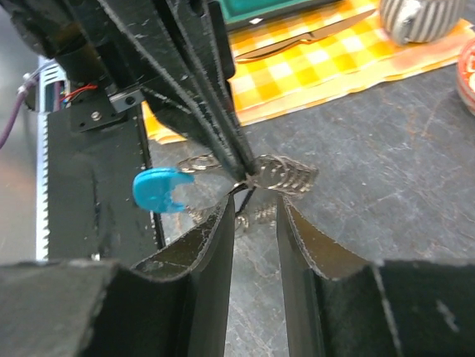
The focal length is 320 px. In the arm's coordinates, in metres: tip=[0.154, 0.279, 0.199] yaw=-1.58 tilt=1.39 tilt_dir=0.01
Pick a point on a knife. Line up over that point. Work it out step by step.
Knife: at (309, 37)
Spot straight below the gripper: (272, 276)
Offset right in the image ~ 0.060 m
Offset up in the image ~ 0.310 m
Image right, in the arm's axes = (cos(yaw), sin(yaw)) = (cos(-1.58), sin(-1.58)) = (-0.009, -1.000)
Image up, in the arm's axes = (-sin(yaw), cos(yaw)) = (1.000, -0.009)
Move = offset right * image right + offset up * image up = 0.060 * (-0.009, -1.000) + 0.310 * (1.000, -0.009) = (0.309, -0.063) m
Target = tip + move = (0.154, 0.279) + (0.309, -0.063) = (0.463, 0.216) m
Length of the move = sqrt(0.309**2 + (-0.063)**2) = 0.315 m
Lined up already (within 0.02 m)? 0.315 >= 0.02, so no
